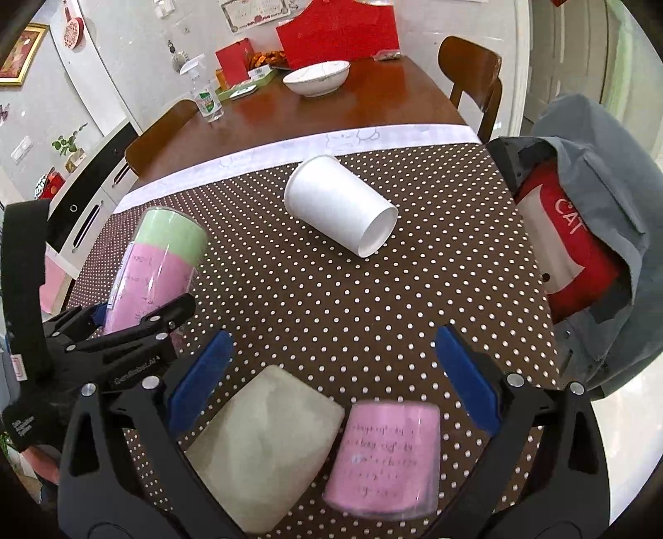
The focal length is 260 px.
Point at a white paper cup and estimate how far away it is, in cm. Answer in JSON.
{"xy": [323, 195], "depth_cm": 21.3}
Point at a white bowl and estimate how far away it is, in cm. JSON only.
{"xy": [318, 79], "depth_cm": 46.0}
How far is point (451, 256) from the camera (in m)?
0.21
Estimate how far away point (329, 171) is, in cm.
21.7
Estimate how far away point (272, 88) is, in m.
0.66
